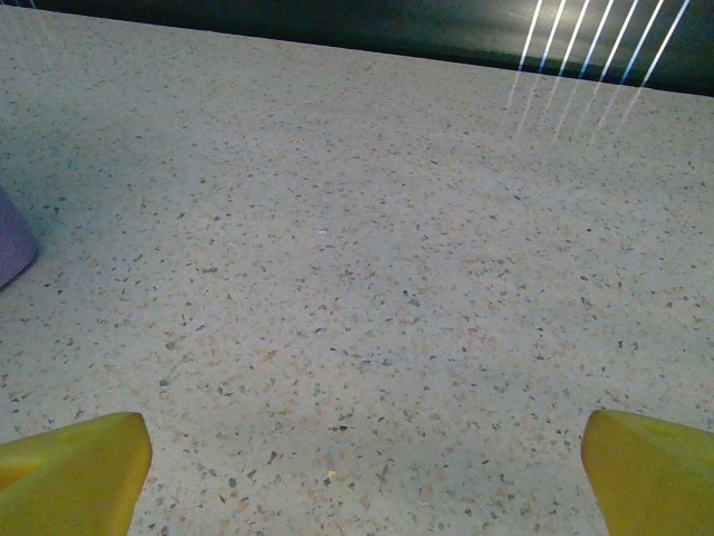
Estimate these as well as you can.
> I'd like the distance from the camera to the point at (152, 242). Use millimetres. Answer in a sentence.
In this image, the depth of the point at (152, 242) is roughly 228 mm.
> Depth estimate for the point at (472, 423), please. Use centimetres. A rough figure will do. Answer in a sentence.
The point at (472, 423) is at a depth of 17 cm.
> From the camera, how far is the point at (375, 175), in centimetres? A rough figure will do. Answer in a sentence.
Seen from the camera, the point at (375, 175) lies at a depth of 27 cm.
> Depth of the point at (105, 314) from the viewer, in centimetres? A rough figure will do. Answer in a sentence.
From the lens, the point at (105, 314) is about 20 cm away.
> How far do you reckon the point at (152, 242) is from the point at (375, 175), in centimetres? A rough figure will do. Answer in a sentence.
The straight-line distance between the point at (152, 242) and the point at (375, 175) is 13 cm.
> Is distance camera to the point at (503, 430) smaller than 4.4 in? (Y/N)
N
